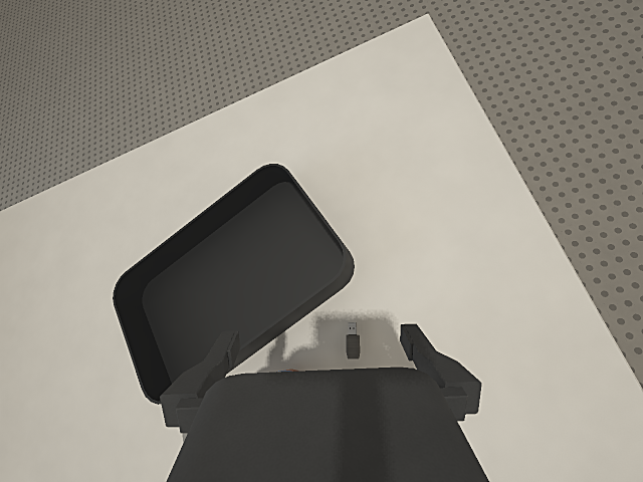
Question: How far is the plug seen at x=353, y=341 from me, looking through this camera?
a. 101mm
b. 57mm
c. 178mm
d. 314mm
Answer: d. 314mm

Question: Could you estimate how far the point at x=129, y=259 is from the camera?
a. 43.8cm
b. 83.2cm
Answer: a. 43.8cm

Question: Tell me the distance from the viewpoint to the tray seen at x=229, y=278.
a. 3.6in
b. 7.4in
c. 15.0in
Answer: c. 15.0in

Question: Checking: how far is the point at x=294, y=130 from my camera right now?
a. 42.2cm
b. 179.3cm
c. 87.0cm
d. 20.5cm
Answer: a. 42.2cm

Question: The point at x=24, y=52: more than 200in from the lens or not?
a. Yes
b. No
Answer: b. No

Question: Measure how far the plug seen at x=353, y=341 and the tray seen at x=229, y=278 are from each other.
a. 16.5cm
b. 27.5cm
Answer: a. 16.5cm

